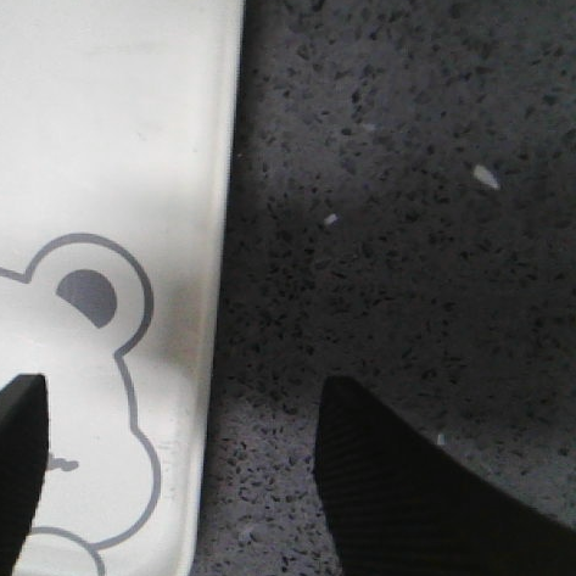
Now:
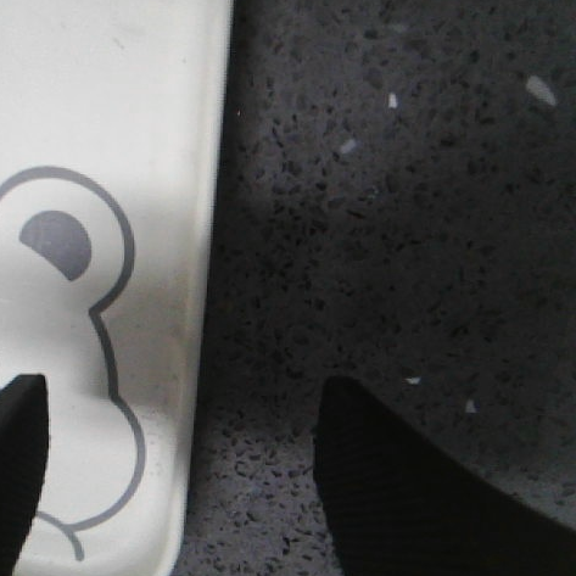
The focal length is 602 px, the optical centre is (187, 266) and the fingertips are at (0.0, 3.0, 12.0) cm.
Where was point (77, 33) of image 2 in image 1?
[108, 128]
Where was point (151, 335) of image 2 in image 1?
[167, 375]
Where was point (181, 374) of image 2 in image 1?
[193, 410]
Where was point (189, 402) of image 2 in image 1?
[199, 434]
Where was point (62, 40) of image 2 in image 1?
[96, 133]
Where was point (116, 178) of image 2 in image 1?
[137, 243]
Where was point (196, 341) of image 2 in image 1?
[207, 376]
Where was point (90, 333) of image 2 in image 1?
[114, 373]
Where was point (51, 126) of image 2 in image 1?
[85, 200]
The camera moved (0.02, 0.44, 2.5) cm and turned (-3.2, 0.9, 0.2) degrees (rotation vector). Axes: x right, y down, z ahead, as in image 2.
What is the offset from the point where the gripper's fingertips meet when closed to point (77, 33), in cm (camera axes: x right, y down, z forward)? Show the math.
In image 1: (108, 128)
Lens distortion: small
Without the rotation = (108, 128) rotated by (3.2, -0.9, -0.2) degrees = (97, 92)
Parallax in y = 92 − 33 = 59 px
Pixels from centre = 92 − 266 = -174 px
Depth = (focal length × move down − pixels from centre × move ahead) / parallax = (602 × 0.44 − (-174) × 2.5) / 59 = (264.88 − (-435)) / 59 = 699.88 / 59 = 11.9 cm
Right of the camera = (x − centre x) × depth / focal length = (77 − 187) × 11.9 / 602 = -2.2 cm
Down from the camera = (y − centre y) × depth / focal length = (33 − 266) × 11.9 / 602 = -4.6 cm
Offset = (right, down, depth) − fingertips = (-2.2, -4.6, 11.9) − (0.0, 3.0, 12.0) = (-2.2, -7.6, -0.1) cm
If I closed now, would that point be between the fingertips? no
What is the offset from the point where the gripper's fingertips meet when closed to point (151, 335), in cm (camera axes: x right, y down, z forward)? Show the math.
In image 1: (167, 375)
Lens distortion: small
Without the rotation = (167, 375) rotated by (3.2, -0.9, -0.2) degrees = (158, 341)
Parallax in x = 158 − 151 = 7 px, too small to triangulate
Depth ≈ 14.1 cm
Right of the camera = (x − centre x) × depth / focal length = (151 − 187) × 14.1 / 602 = -0.8 cm
Down from the camera = (y − centre y) × depth / focal length = (335 − 266) × 14.1 / 602 = 1.6 cm
Offset = (right, down, depth) − fingertips = (-0.8, 1.6, 14.1) − (0.0, 3.0, 12.0) = (-0.8, -1.4, 2.1) cm
If I closed now, would that point be between the fingertips? no
